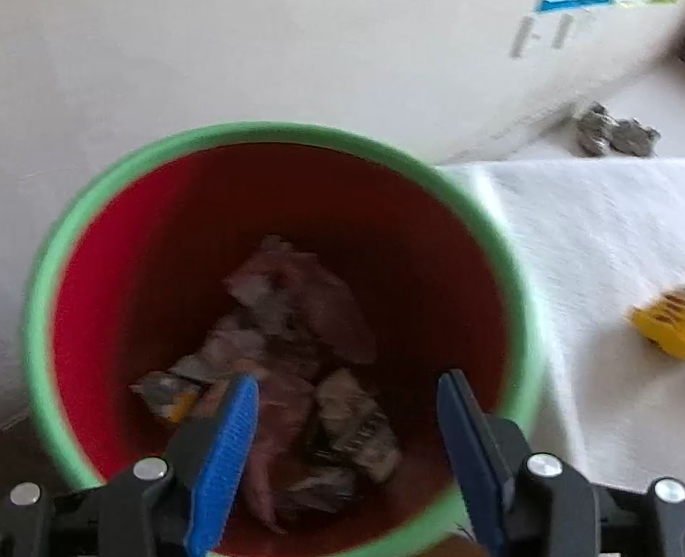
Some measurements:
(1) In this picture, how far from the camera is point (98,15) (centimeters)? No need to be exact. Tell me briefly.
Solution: I'd say 25 cm.
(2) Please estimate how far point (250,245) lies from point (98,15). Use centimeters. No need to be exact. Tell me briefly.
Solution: Straight line: 22 cm.
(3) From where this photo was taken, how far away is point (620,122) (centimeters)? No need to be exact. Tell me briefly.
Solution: Depth: 104 cm.
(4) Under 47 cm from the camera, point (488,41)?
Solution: No.
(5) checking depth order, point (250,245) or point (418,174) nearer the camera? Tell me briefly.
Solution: Should be point (418,174).
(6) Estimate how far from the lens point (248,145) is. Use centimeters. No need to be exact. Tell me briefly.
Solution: Roughly 26 cm from the viewpoint.
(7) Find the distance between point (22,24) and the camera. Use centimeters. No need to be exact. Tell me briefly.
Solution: The camera is 21 cm from point (22,24).
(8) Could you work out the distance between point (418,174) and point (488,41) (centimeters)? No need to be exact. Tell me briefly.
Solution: Estimated: 50 cm.
